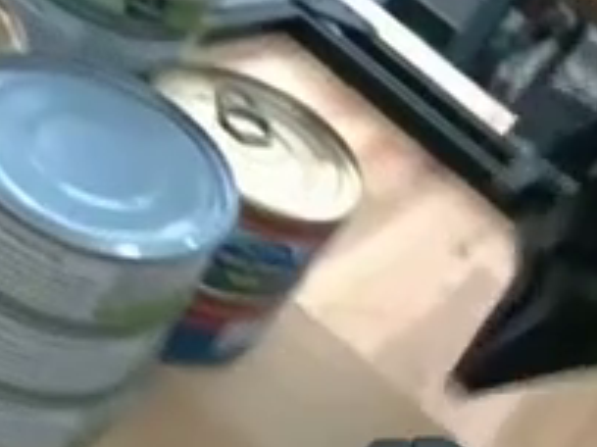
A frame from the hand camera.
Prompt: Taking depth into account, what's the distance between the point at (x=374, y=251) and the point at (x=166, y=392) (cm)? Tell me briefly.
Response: ~26.1 cm

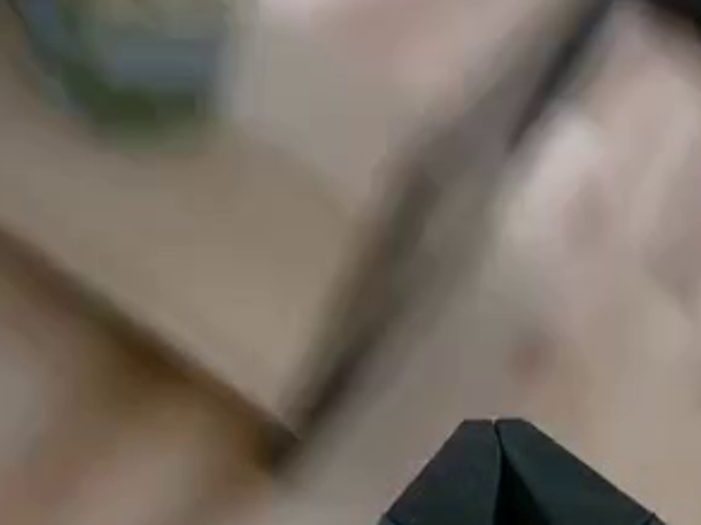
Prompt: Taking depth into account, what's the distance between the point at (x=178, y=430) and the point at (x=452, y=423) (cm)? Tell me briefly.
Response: ~11.6 cm

